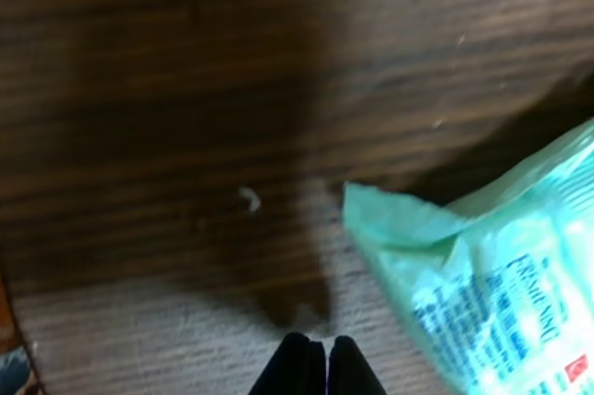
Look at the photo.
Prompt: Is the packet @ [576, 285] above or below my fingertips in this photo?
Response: above

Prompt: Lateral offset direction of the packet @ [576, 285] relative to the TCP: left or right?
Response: right

